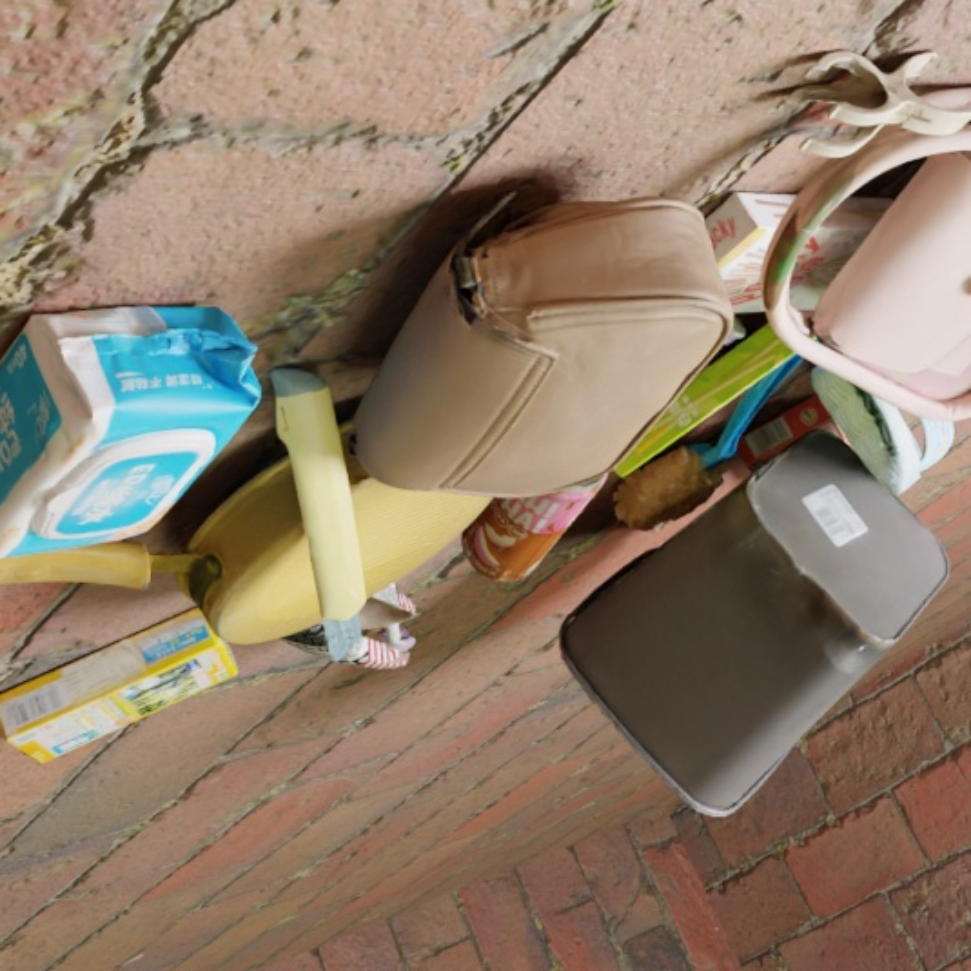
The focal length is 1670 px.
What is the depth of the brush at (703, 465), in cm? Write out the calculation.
Opposite edges: (615, 518), (802, 361)
Actual size parallel to the image plane ≈ 17.6 cm
Size in pixels = sqrt((802 - 615)^2 + (518 - 361)^2) = 244 px
Distance from the camera = focal length * actual size / size in pixels = 1670 * 17.6 / 244 = 120.5 cm
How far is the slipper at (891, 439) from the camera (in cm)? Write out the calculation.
Opposite edges: (811, 380), (954, 440)
Actual size parallel to the image plane ≈ 11.4 cm
Size in pixels = sqrt((954 - 811)^2 + (440 - 380)^2) = 155 px
Distance from the camera = focal length * actual size / size in pixels = 1670 * 11.4 / 155 = 122.8 cm
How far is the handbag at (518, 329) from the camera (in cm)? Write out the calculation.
Opposite edges: (674, 200), (414, 491)
Actual size parallel to the image plane ≈ 18.9 cm
Size in pixels = sqrt((674 - 414)^2 + (491 - 200)^2) = 390 px
Distance from the camera = focal length * actual size / size in pixels = 1670 * 18.9 / 390 = 80.9 cm
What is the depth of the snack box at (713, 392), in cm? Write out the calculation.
Opposite edges: (614, 471), (782, 342)
Actual size parallel to the image plane ≈ 13.6 cm
Size in pixels = sqrt((782 - 614)^2 + (471 - 342)^2) = 212 px
Distance from the camera = focal length * actual size / size in pixels = 1670 * 13.6 / 212 = 107.1 cm
